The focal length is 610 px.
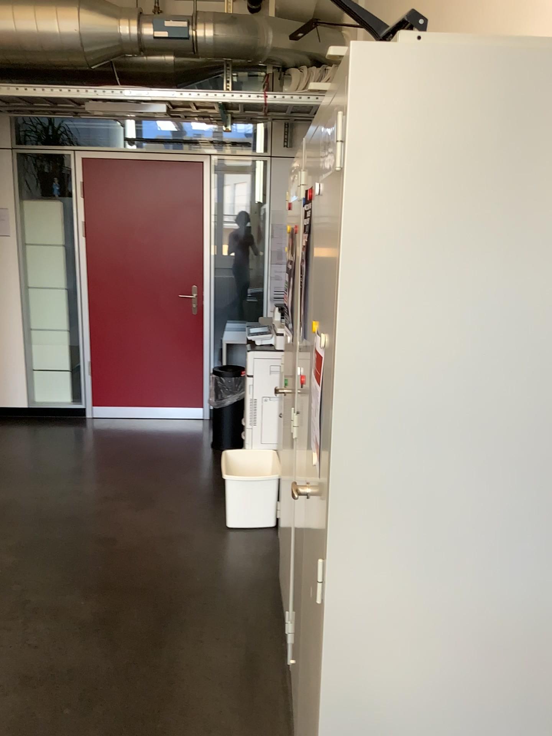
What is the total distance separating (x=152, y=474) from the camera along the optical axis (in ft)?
13.2

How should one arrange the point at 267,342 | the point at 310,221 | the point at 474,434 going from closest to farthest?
1. the point at 474,434
2. the point at 310,221
3. the point at 267,342

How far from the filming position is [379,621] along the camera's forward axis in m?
1.16

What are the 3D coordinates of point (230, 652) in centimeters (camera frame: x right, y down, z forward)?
(-17, 113, 236)

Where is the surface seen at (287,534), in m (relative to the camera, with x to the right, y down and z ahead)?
(0.05, 0.66, 2.31)

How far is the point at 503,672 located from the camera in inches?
46.8

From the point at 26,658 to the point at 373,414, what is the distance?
1947 millimetres

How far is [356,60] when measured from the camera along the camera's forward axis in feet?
3.18

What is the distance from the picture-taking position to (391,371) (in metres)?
1.06

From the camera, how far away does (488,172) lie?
0.99 metres

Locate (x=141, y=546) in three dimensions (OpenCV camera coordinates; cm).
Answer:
(-69, 95, 313)

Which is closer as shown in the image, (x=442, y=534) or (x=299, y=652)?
(x=442, y=534)

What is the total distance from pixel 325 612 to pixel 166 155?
169 inches

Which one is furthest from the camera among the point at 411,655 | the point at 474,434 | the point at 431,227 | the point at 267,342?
the point at 267,342

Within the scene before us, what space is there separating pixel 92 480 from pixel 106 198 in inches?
88.2

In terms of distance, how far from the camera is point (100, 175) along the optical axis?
4.78m

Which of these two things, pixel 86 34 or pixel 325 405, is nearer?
pixel 325 405

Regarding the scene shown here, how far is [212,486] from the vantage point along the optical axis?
12.8ft

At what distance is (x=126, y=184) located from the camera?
481 cm

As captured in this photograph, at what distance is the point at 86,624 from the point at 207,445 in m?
2.07

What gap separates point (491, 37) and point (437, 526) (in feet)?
2.79

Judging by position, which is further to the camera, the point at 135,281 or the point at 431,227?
the point at 135,281

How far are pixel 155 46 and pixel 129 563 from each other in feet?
9.45
